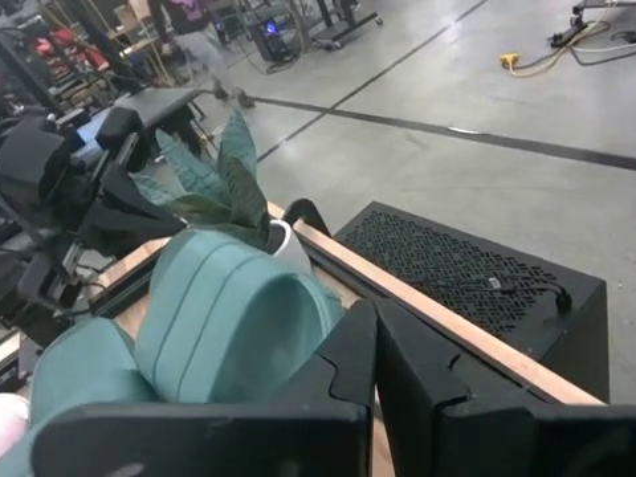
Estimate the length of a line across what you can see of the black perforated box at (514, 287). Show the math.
Actual span ≈ 59.5 cm
Edge pixels: (374, 202), (607, 344)
Span in the image = √((607 − 374)² + (344 − 202)²) = 273 px
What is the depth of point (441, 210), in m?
1.930
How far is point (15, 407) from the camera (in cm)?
32.1
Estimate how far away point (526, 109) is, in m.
2.268
